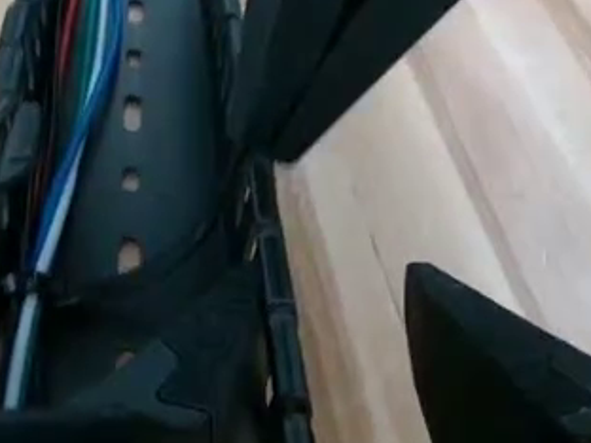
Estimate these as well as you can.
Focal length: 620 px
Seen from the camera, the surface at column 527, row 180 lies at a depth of 19.6 centimetres.
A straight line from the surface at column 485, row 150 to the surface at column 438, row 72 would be 4.0 centimetres long.
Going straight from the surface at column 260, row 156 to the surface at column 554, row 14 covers 23.6 centimetres.
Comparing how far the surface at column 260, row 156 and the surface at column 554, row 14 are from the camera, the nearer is the surface at column 260, row 156.
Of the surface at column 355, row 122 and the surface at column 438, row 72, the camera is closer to the surface at column 355, row 122.
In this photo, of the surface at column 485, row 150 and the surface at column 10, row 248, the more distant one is the surface at column 485, row 150.
